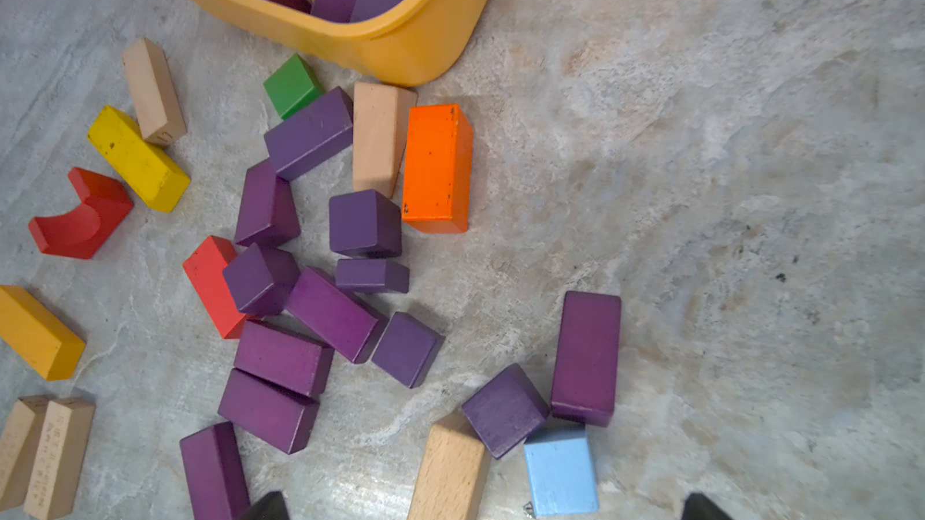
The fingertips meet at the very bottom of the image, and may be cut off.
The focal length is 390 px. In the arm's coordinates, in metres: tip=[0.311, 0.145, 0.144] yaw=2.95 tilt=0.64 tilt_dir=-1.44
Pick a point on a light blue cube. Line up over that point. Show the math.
Light blue cube: pixel (558, 455)
Spot straight below the gripper: (546, 425)
Offset right in the picture ≈ 0.008 m
Offset up in the picture ≈ -0.011 m
Picture right, in the arm's axes = (cos(yaw), sin(yaw)) = (cos(2.95), sin(2.95)) = (-0.982, 0.190)
Picture up, in the arm's axes = (-sin(yaw), cos(yaw)) = (-0.190, -0.982)
Move = offset right × picture right + offset up × picture up = 0.008 × (-0.982, 0.190) + (-0.011) × (-0.190, -0.982) = (-0.006, 0.012) m
New position = tip + move = (0.311, 0.145) + (-0.006, 0.012) = (0.305, 0.157) m
Distance to move = √((-0.006)² + 0.012²) = 0.013 m
Lined up to begin with (within 0.02 m)? 0.013 < 0.02, so yes
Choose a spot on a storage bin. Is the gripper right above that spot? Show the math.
Storage bin: pixel (404, 48)
Spot straight below the gripper: (546, 425)
Offset right in the picture ≈ -0.070 m
Offset up in the picture ≈ 0.187 m
Picture right, in the arm's axes = (cos(yaw), sin(yaw)) = (cos(2.95), sin(2.95)) = (-0.982, 0.190)
Picture up, in the arm's axes = (-sin(yaw), cos(yaw)) = (-0.190, -0.982)
Move = offset right × picture right + offset up × picture up = -0.070 × (-0.982, 0.190) + 0.187 × (-0.190, -0.982) = (0.033, -0.197) m
New position = tip + move = (0.311, 0.145) + (0.033, -0.197) = (0.344, -0.052) m
Distance to move = √(0.033² + (-0.197)²) = 0.200 m
Lined up (within 0.02 m)? 0.200 ≥ 0.02, so no
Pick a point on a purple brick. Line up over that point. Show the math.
Purple brick: pixel (585, 375)
Spot straight below the gripper: (546, 425)
Offset right in the picture ≈ 0.022 m
Offset up in the picture ≈ 0.026 m
Picture right, in the arm's axes = (cos(yaw), sin(yaw)) = (cos(2.95), sin(2.95)) = (-0.982, 0.190)
Picture up, in the arm's axes = (-sin(yaw), cos(yaw)) = (-0.190, -0.982)
Move = offset right × picture right + offset up × picture up = 0.022 × (-0.982, 0.190) + 0.026 × (-0.190, -0.982) = (-0.027, -0.021) m
New position = tip + move = (0.311, 0.145) + (-0.027, -0.021) = (0.284, 0.124) m
Distance to move = √((-0.027)² + (-0.021)²) = 0.034 m
Lined up to begin with (within 0.02 m)? 0.034 ≥ 0.02, so no
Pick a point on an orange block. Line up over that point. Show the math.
Orange block: pixel (439, 137)
Spot straight below the gripper: (546, 425)
Offset right in the picture ≈ -0.056 m
Offset up in the picture ≈ 0.147 m
Picture right, in the arm's axes = (cos(yaw), sin(yaw)) = (cos(2.95), sin(2.95)) = (-0.982, 0.190)
Picture up, in the arm's axes = (-sin(yaw), cos(yaw)) = (-0.190, -0.982)
Move = offset right × picture right + offset up × picture up = -0.056 × (-0.982, 0.190) + 0.147 × (-0.190, -0.982) = (0.027, -0.155) m
New position = tip + move = (0.311, 0.145) + (0.027, -0.155) = (0.338, -0.010) m
Distance to move = √(0.027² + (-0.155)²) = 0.157 m
Lined up to begin with (within 0.02 m)? 0.157 ≥ 0.02, so no
